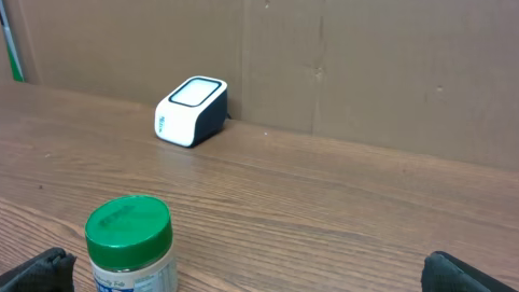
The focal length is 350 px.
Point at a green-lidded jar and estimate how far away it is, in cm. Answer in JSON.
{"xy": [128, 232], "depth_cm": 26.4}
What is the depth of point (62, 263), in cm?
9.0
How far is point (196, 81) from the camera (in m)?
0.639
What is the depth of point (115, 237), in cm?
25.9
